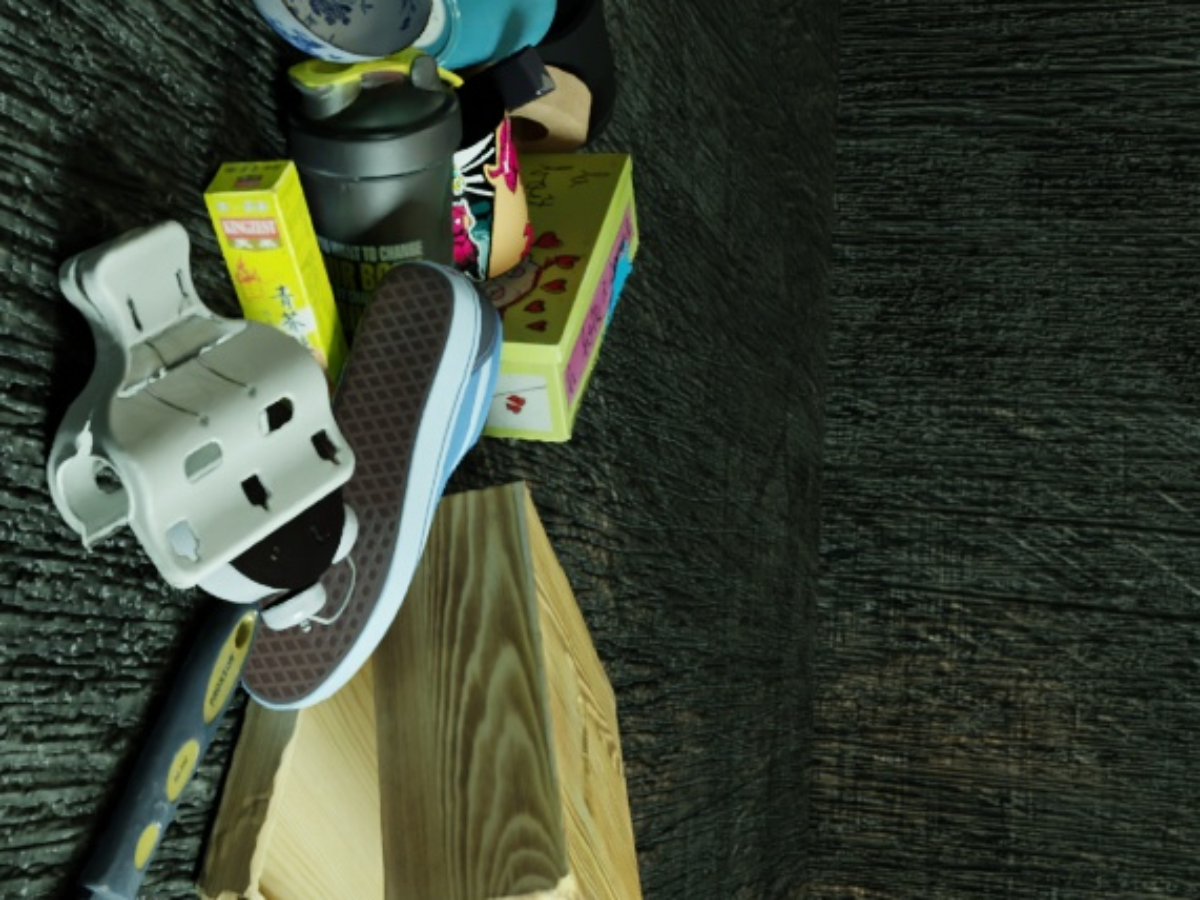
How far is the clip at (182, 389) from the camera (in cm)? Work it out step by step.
Edges: (180, 225), (180, 590)
True size ≈ 16.0 cm
Apparent size = 590 - 225 = 365 px
Focal length ≈ 1930 px
Distance = focal length · true size / apparent size = 1930 · 16.0 / 365 = 84.6 cm
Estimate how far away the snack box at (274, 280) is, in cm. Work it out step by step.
Edges: (257, 161), (328, 373)
True size ≈ 11.5 cm
Apparent size = √((328 - 257)² + (373 - 161)²) = 224 px
Distance = focal length · true size / apparent size = 1930 · 11.5 / 224 = 99.1 cm
